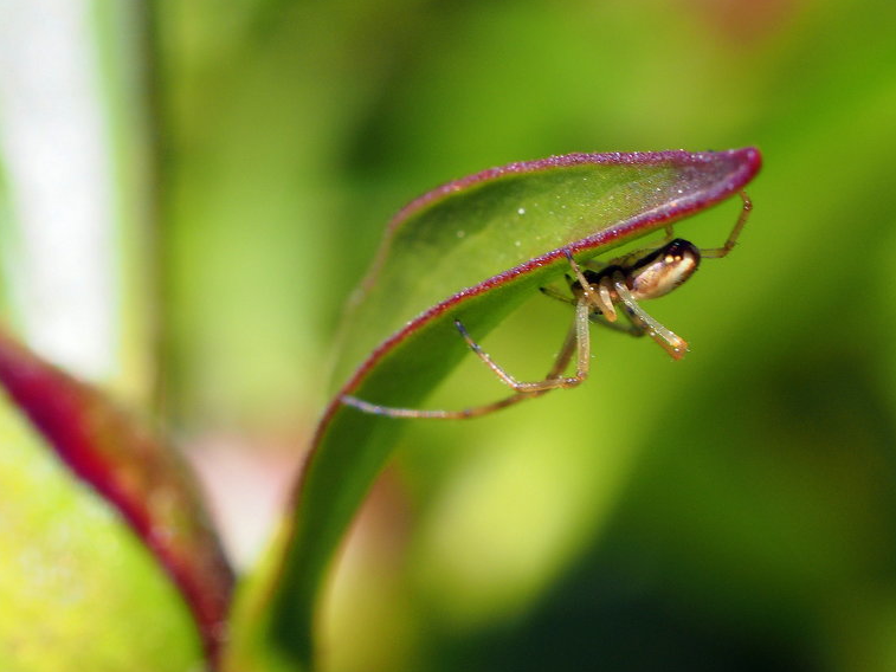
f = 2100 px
Of the curved leaf at pixel (403,366) and the spider, the one farther from the camera is the spider.
The vector from the spider at pixel (587,309) to the curved leaf at pixel (403,366) has a length of 2.4 centimetres.
Lengthwise, the spider comes in at around 2.1 centimetres.
